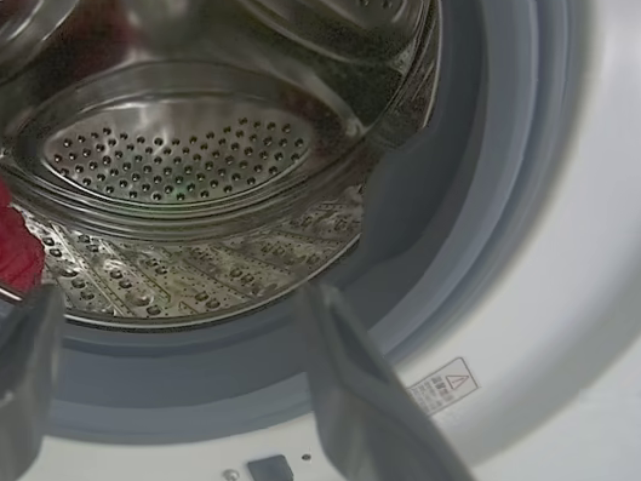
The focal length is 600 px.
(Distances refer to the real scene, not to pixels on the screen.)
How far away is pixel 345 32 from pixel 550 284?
383 mm

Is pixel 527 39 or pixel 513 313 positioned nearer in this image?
pixel 527 39

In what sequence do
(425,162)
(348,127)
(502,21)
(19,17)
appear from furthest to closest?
(348,127) > (19,17) > (425,162) > (502,21)

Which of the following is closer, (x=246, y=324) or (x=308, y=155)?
(x=246, y=324)

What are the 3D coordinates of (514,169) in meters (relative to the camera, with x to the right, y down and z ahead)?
(0.075, -0.028, 0.262)

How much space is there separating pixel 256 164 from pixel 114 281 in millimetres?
210

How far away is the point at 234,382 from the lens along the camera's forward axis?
1.069 ft

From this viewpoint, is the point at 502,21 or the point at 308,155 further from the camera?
the point at 308,155

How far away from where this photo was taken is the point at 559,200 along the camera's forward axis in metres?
0.278

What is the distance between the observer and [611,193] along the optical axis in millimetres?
277

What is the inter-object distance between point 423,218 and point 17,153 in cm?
49.4

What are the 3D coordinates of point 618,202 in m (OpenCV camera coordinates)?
(0.121, -0.015, 0.279)

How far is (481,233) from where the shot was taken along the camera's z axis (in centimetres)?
27.7

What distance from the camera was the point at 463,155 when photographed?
27.4 cm

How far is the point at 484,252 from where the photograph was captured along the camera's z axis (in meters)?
0.283

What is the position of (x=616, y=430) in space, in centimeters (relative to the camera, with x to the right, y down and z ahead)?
(14.8, 9.8, 33.6)

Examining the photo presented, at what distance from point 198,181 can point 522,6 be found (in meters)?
0.501

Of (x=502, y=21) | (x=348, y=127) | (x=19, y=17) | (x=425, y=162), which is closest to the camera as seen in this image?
(x=502, y=21)

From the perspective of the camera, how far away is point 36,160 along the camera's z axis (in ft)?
2.041

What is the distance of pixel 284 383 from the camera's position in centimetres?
31.2

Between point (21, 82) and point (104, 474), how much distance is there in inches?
16.73

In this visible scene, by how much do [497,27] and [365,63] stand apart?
41.1 cm

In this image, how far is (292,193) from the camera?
0.707 metres
